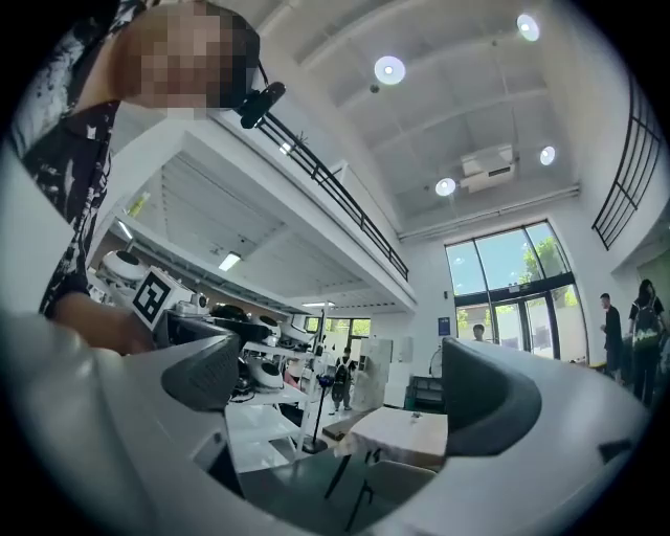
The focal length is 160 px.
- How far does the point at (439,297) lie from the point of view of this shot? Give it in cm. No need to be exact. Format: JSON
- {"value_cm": 393}
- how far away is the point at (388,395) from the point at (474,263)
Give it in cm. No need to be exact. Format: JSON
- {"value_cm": 433}
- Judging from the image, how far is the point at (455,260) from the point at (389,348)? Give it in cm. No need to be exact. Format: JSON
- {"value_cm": 333}
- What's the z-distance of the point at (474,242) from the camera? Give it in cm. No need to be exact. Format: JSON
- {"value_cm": 398}
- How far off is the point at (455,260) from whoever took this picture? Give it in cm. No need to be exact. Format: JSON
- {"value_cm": 422}
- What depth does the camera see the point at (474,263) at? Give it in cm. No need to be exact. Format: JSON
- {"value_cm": 378}
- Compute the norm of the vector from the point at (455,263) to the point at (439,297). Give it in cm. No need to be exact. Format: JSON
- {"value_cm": 128}
